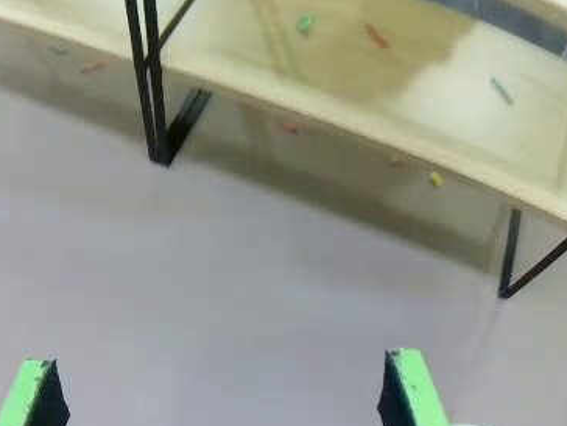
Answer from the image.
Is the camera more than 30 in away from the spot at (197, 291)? no
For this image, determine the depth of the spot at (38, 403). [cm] Roughly 10.7 cm.
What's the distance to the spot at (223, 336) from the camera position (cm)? Roughly 52.7 cm.
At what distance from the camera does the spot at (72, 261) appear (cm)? Roughly 54.1 cm from the viewpoint.
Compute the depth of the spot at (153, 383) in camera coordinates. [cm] About 49.8 cm.
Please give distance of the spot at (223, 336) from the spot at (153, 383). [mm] Roughly 80 mm.
